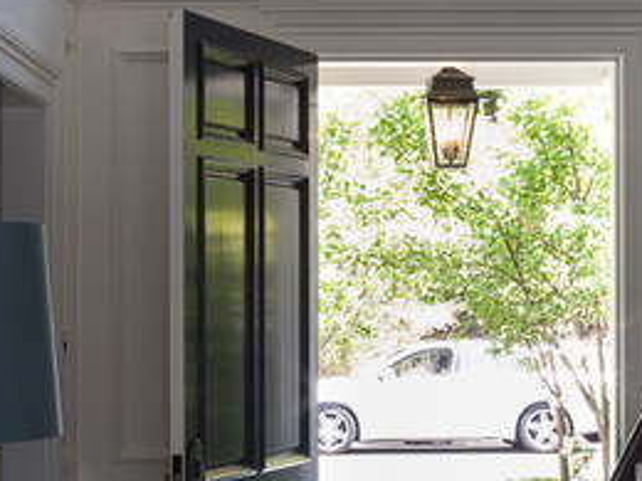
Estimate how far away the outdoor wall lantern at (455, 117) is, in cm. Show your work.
Opposite edges: (452, 66), (452, 169)
Physical span ≈ 36.8 cm
Span in pixels = 169 - 66 = 103 px
Focal length ≈ 1680 px
Distance from the camera = focal length * physical span / span in pixels = 1680 * 36.8 / 103 = 600.2 cm
